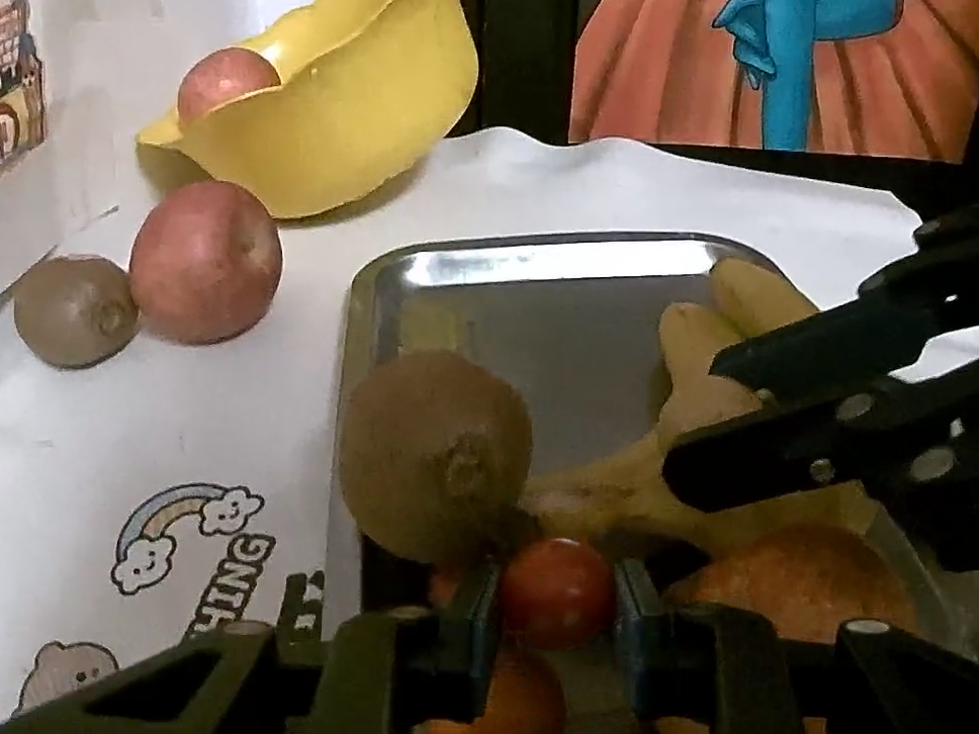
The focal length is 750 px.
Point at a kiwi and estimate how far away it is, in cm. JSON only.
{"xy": [433, 433], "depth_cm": 18.1}
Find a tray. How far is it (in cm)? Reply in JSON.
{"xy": [561, 314], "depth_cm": 34.4}
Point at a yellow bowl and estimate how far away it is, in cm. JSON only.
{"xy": [376, 64], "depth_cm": 33.4}
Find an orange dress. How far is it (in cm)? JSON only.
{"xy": [657, 77], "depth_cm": 80.1}
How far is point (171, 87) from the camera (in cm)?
41.5
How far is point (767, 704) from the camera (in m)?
0.078
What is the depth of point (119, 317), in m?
0.287
